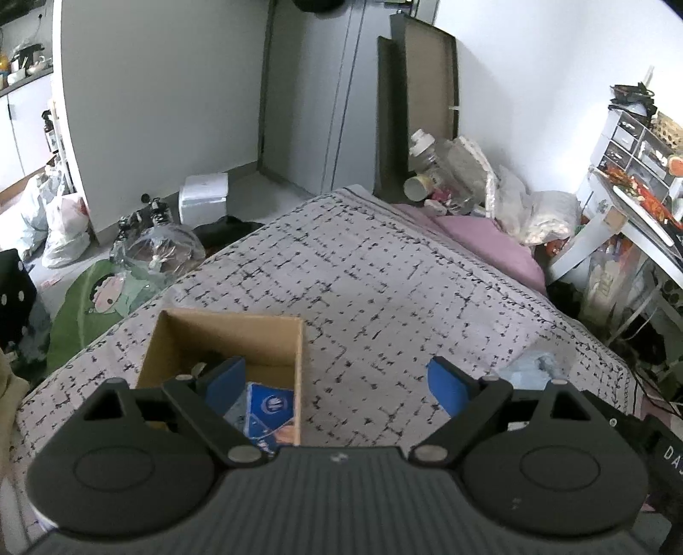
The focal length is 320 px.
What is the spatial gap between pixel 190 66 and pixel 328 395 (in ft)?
4.095

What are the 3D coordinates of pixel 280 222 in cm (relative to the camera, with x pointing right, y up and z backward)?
(-9.8, 10.8, -53.1)

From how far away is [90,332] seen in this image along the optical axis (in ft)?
2.536

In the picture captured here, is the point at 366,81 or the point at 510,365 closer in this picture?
the point at 510,365

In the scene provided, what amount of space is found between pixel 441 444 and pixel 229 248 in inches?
18.51

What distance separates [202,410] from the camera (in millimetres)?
74

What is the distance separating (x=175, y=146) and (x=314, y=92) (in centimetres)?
60.9

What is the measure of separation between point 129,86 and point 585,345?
57.08 inches

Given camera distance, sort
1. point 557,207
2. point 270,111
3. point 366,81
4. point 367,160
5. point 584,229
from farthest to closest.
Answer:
1. point 270,111
2. point 367,160
3. point 366,81
4. point 557,207
5. point 584,229

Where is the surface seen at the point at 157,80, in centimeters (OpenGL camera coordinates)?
(-66.2, 75.0, -84.7)

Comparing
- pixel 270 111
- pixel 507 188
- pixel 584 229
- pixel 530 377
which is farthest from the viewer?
pixel 270 111

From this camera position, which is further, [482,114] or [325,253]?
[482,114]

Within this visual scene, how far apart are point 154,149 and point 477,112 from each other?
117.0 cm

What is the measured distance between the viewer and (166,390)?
0.081m

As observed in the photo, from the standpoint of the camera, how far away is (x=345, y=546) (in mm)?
36

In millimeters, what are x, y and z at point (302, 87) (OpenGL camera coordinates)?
(-150, 823, -1137)

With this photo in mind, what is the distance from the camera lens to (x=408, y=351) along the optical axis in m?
0.395

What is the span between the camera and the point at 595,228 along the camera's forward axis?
41.1 centimetres

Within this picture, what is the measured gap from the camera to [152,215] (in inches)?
41.45

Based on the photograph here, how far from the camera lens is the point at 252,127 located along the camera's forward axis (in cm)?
135.8

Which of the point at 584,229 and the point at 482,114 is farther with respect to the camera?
the point at 482,114

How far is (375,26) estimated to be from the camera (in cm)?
80.9

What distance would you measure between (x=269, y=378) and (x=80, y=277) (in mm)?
1066
